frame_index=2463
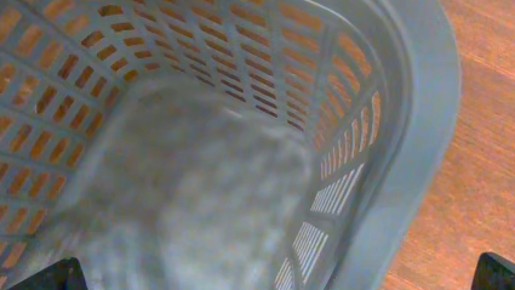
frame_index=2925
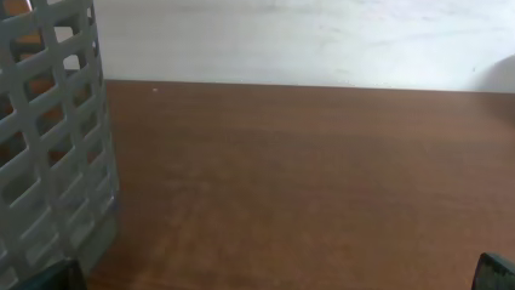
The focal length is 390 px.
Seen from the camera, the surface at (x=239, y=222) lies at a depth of 37.0 cm.
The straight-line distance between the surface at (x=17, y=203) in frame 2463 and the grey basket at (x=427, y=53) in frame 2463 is 37.4 cm.
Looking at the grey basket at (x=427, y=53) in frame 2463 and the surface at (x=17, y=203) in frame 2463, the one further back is the surface at (x=17, y=203) in frame 2463.
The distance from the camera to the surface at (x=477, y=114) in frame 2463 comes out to 41.0 cm.
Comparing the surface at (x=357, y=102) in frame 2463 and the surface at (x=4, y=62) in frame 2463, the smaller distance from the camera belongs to the surface at (x=357, y=102) in frame 2463.
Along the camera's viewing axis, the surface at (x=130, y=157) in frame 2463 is 42.4 cm out.
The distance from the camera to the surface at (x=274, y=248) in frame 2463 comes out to 38.4 cm.
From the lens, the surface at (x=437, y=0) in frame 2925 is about 52.5 cm away.
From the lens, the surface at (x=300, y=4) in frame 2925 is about 57.9 cm away.
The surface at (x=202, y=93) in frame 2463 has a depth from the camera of 42.8 cm.
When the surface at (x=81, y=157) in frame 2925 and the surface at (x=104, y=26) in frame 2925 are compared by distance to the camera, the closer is the surface at (x=81, y=157) in frame 2925.
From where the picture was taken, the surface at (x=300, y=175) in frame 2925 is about 42.4 cm away.
